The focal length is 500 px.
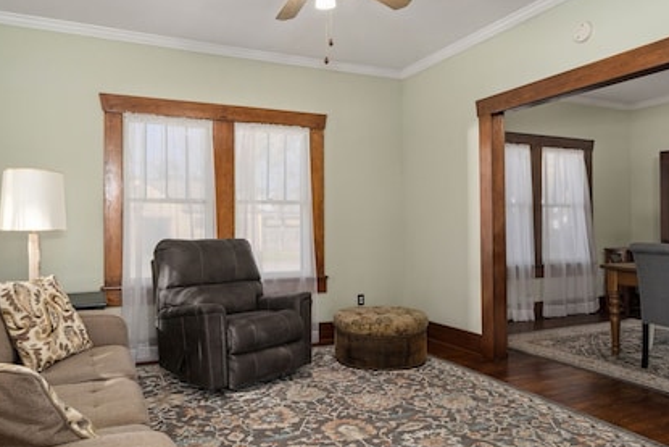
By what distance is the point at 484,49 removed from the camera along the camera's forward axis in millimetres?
4414

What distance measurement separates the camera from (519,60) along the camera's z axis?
4.06 metres

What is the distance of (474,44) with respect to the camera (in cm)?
449

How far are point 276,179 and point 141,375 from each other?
211cm

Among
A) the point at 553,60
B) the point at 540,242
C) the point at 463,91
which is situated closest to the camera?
the point at 553,60

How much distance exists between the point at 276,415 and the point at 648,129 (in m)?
6.43

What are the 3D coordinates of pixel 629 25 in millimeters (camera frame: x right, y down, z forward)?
(1883, -1271, 3278)

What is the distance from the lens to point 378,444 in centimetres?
261

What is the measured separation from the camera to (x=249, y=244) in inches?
169

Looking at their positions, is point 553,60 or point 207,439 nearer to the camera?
point 207,439

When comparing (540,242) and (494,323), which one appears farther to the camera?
(540,242)

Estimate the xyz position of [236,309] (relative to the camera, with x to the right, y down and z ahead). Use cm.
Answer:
(-77, 66, 385)

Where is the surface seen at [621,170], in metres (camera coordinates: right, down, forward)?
(3.91, -0.73, 7.01)

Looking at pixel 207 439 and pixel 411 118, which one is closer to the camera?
pixel 207 439

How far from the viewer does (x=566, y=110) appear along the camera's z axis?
6.55 m

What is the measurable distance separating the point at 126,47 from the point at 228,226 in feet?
5.85

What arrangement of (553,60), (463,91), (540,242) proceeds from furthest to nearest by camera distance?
(540,242), (463,91), (553,60)

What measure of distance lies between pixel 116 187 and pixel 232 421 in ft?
7.56

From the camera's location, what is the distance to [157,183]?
4296 millimetres

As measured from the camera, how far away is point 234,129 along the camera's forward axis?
4.62 meters

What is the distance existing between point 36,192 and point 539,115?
5587 millimetres

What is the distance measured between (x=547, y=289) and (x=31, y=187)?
570cm

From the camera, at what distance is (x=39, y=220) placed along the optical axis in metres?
3.14
